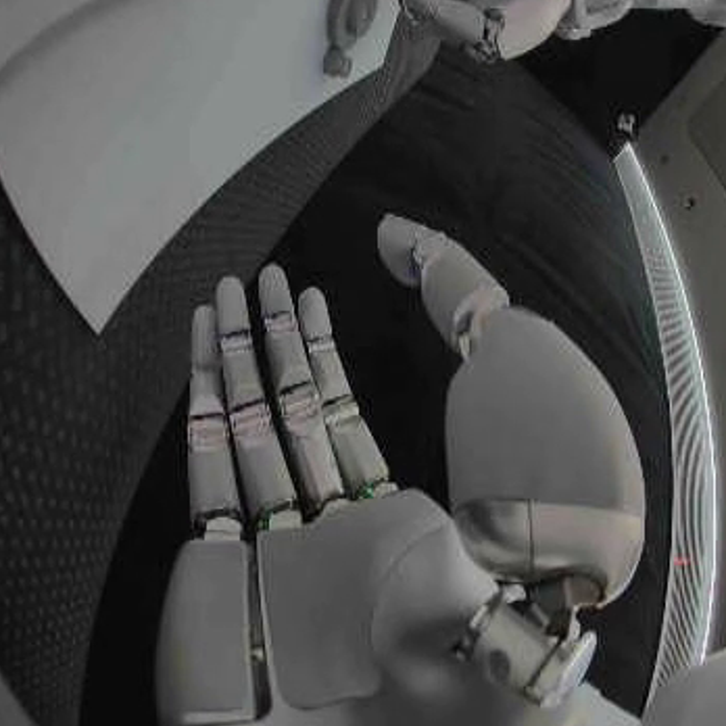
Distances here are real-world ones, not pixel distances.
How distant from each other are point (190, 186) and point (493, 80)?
216.6cm

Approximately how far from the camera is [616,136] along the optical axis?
5.356 ft

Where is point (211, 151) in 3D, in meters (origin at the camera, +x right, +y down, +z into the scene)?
(-0.093, -0.097, 0.136)

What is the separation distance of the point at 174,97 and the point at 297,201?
0.728 feet

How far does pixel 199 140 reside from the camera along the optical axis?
12.2 cm

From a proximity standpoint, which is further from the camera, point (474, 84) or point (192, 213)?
point (474, 84)

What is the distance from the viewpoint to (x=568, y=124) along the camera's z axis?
61.47 inches

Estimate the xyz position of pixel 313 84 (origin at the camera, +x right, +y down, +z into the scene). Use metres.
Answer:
(-0.047, -0.186, 0.190)

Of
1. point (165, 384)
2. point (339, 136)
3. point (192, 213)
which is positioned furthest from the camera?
point (339, 136)

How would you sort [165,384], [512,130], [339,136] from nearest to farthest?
[165,384], [339,136], [512,130]

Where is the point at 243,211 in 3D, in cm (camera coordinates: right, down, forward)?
(-10.2, -9.8, 21.1)

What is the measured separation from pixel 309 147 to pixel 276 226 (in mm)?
77

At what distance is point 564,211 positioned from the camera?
45.63 inches

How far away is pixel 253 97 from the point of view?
140 mm

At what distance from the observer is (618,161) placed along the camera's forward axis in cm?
170.8

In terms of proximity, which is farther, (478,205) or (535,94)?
(535,94)

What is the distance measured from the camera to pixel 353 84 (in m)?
0.266

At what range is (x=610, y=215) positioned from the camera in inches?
52.18

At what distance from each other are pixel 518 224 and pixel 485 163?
291mm

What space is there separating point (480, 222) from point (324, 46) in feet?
3.196

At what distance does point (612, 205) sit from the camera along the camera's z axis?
1386 millimetres

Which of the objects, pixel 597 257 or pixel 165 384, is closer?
pixel 165 384

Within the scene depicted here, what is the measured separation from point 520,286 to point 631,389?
770 mm
